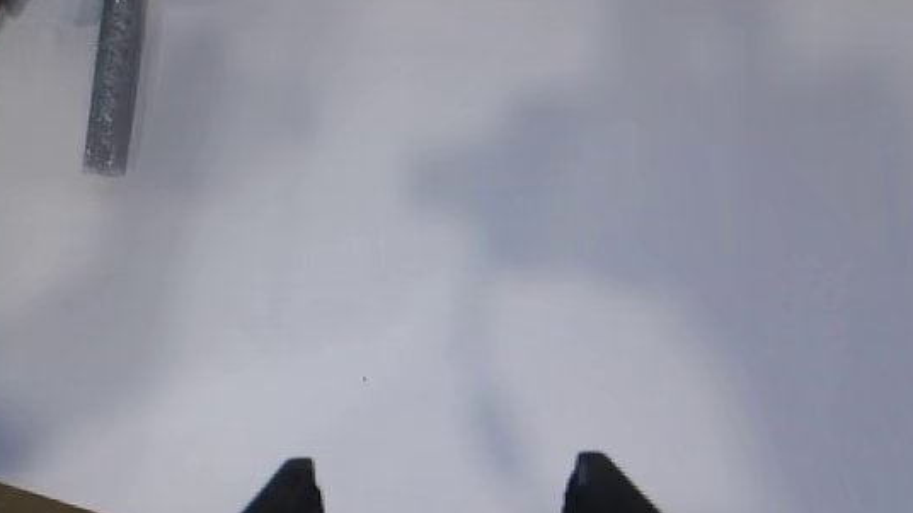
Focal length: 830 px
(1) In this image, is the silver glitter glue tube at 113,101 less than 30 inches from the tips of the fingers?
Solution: Yes.
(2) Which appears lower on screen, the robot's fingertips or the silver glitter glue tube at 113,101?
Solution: The robot's fingertips.
